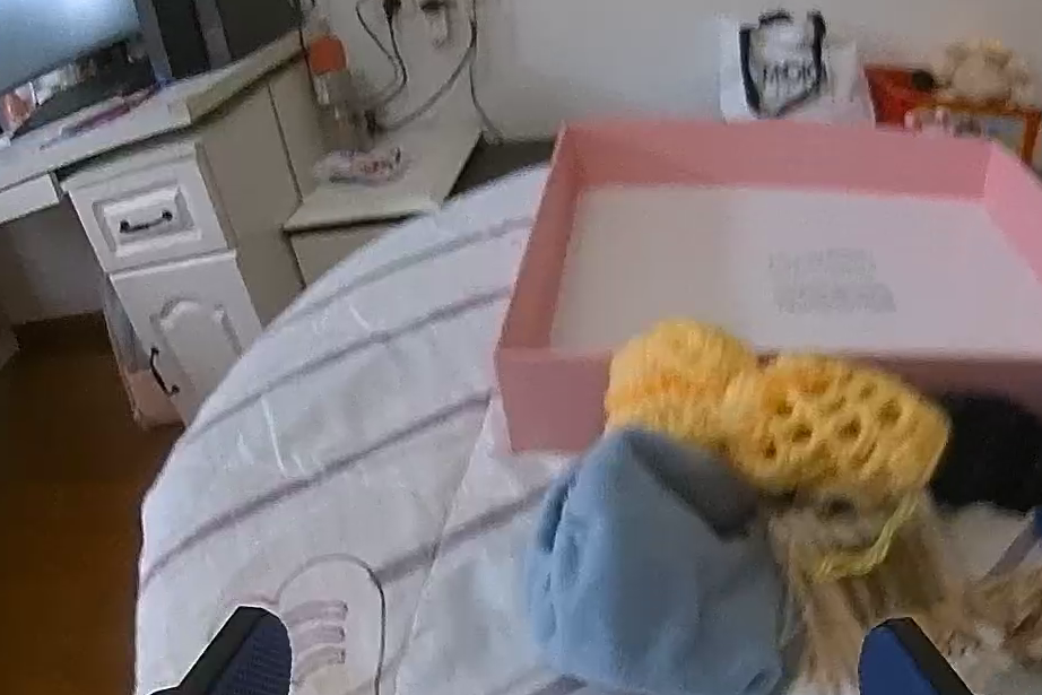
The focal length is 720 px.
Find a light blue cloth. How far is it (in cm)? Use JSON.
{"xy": [653, 582], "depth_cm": 22.3}
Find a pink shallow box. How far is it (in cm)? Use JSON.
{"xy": [922, 255], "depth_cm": 46.5}
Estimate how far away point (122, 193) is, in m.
1.083
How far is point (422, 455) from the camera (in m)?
0.346
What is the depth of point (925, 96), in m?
1.223
